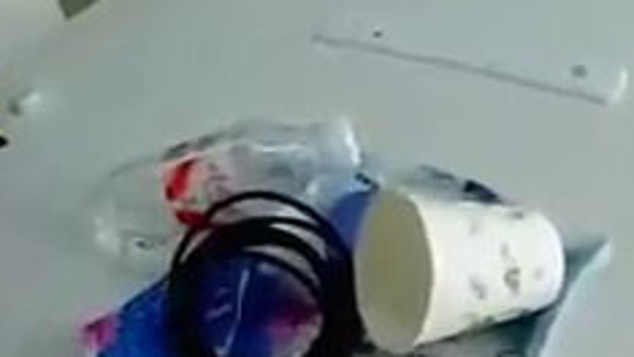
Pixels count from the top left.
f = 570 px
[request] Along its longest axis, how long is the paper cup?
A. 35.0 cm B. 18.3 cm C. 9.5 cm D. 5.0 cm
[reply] C
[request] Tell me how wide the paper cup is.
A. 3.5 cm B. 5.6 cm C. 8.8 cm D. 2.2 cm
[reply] B
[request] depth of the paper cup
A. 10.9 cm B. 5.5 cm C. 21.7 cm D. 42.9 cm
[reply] C
